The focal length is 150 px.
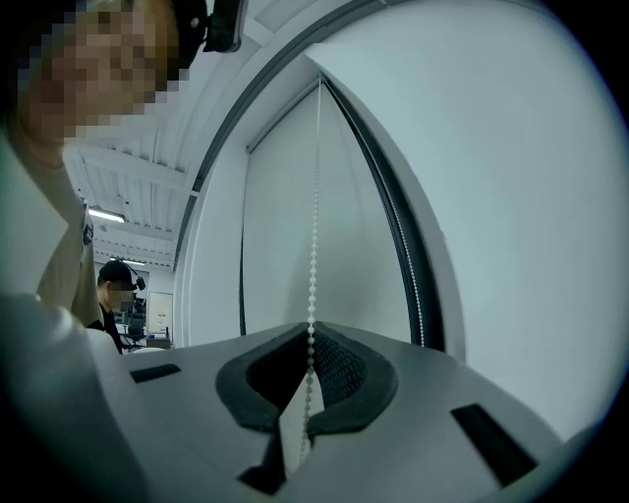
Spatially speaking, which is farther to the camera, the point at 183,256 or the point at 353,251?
the point at 183,256

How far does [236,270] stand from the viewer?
0.741 meters

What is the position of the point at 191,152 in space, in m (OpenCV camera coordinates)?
(-1.310, -1.051, 1.154)

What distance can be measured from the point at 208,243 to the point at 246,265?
23.2 centimetres

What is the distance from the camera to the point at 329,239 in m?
0.394

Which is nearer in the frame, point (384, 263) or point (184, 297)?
point (384, 263)

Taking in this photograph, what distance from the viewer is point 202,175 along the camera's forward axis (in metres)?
1.402

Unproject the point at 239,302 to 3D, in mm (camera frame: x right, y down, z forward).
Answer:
(-382, 267, 702)

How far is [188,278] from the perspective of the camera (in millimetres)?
1183

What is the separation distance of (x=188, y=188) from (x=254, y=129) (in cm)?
114.5

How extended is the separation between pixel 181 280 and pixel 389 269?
325.4cm

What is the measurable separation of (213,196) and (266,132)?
0.646 meters

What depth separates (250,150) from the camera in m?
1.024

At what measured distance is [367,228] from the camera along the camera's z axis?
0.335 m

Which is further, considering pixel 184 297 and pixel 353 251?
pixel 184 297

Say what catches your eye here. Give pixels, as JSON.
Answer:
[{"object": "bead chain", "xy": [313, 275]}]

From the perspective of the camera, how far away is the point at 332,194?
16.65 inches

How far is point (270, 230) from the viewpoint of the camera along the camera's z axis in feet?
1.953
